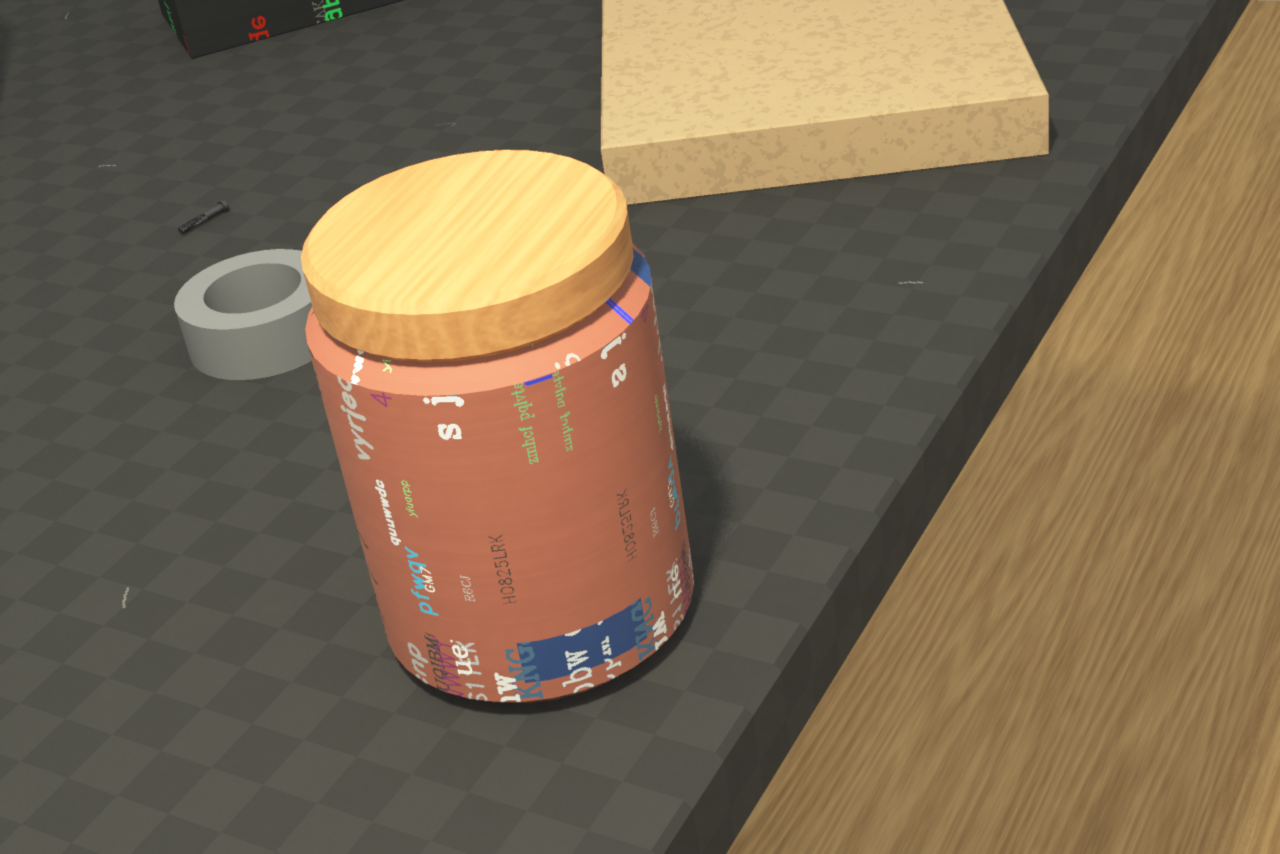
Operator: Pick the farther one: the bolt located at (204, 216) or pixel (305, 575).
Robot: The bolt located at (204, 216)
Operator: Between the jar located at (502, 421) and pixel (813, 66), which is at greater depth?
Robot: Pixel (813, 66)
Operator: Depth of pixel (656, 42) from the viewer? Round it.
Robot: 70 cm
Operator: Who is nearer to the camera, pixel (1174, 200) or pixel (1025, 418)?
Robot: Pixel (1025, 418)
